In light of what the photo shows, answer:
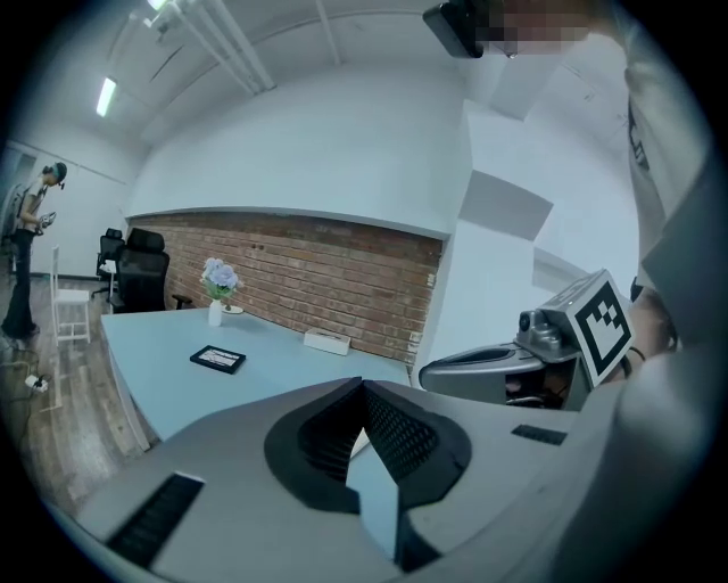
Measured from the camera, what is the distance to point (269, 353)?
1.972ft

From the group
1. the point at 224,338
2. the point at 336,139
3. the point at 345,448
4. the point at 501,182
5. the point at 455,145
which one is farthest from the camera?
the point at 336,139

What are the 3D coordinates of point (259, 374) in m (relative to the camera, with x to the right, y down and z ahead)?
(-0.327, 0.248, 0.459)

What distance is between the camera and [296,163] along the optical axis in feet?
2.65

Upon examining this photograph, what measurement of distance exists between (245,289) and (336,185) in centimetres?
87.1

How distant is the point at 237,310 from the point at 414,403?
1.21 meters

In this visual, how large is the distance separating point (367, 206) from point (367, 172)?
197 mm

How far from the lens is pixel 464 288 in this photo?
2.077 ft

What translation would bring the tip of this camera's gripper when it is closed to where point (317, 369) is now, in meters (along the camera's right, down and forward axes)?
(-0.182, 0.227, 0.491)

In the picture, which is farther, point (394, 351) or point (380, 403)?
point (394, 351)

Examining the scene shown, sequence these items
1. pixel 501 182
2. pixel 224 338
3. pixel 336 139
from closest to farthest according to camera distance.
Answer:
1. pixel 501 182
2. pixel 224 338
3. pixel 336 139

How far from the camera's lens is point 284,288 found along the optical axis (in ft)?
3.16

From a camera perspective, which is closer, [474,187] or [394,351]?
[474,187]

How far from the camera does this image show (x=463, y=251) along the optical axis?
0.63m

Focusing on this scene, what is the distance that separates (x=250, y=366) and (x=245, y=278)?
30.04 inches

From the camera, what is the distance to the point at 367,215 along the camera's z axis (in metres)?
0.75

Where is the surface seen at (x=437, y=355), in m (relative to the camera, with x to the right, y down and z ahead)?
(0.300, 0.250, 0.648)

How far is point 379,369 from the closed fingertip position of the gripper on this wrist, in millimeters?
671

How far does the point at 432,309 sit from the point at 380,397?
76.3cm

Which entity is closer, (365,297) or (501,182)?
(501,182)

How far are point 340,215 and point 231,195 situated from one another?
2.719 feet

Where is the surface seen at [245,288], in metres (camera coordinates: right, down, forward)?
(-0.798, -0.042, 1.009)

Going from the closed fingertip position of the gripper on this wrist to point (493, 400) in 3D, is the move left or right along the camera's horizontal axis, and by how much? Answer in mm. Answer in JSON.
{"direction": "right", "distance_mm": 92}

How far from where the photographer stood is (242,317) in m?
0.90

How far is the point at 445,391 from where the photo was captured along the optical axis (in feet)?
0.41

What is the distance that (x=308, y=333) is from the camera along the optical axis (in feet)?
2.62

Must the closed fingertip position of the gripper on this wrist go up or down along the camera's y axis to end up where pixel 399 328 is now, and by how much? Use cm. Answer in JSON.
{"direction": "down", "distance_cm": 12.1}
